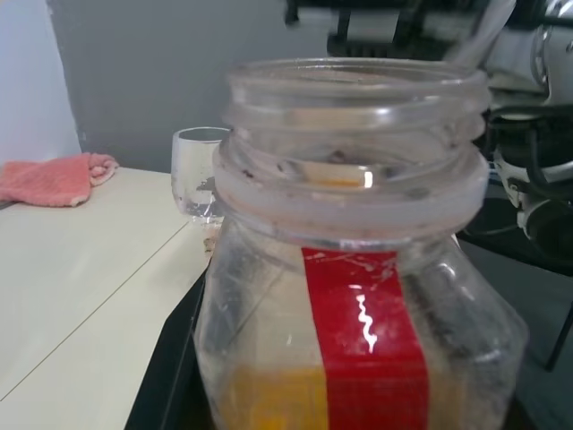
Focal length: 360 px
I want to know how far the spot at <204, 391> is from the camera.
approximately 61 mm

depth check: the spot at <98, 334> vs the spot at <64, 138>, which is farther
the spot at <64, 138>

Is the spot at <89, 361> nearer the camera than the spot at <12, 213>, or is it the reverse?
the spot at <89, 361>

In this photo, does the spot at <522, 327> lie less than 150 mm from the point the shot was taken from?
yes

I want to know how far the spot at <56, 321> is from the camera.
approximately 340 mm

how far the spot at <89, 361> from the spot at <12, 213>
approximately 363 mm

